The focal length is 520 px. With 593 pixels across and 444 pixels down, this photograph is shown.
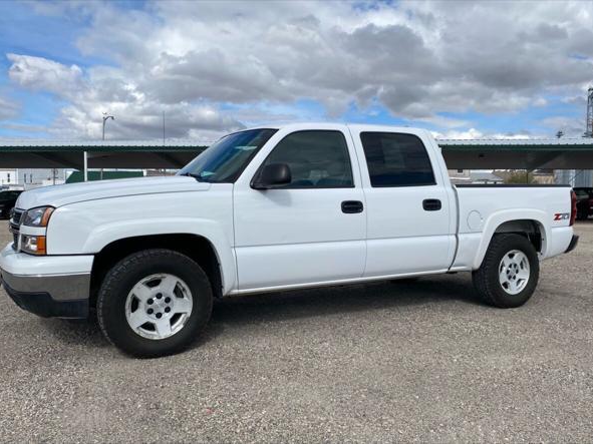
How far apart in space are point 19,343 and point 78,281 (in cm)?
120

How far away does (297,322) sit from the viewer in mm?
5052

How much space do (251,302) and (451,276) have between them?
334 cm

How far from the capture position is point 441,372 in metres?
3.82

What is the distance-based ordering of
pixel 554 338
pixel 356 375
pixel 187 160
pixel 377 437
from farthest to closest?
pixel 187 160, pixel 554 338, pixel 356 375, pixel 377 437

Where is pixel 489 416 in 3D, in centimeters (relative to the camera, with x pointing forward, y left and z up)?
(316, -117, -118)

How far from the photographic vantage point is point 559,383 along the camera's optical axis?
3.68 metres

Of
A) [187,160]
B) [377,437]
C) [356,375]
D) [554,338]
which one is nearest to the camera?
[377,437]

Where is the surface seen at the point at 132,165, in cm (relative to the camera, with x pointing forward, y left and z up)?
(3508, 1115, 383)

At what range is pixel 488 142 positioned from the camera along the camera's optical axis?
24389mm

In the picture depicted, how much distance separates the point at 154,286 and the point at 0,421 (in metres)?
1.38

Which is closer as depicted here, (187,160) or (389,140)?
(389,140)

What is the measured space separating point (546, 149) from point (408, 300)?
70.6 feet

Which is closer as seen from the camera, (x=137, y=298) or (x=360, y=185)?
(x=137, y=298)

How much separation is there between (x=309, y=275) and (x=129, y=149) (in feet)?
77.9

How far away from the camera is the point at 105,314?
12.5 ft

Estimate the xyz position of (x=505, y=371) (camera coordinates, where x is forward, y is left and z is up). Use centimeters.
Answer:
(386, -155, -111)

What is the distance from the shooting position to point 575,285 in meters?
7.12

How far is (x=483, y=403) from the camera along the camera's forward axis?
3333 mm

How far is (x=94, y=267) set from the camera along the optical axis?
413 cm

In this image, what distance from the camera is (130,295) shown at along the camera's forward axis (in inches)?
153

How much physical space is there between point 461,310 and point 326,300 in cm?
147
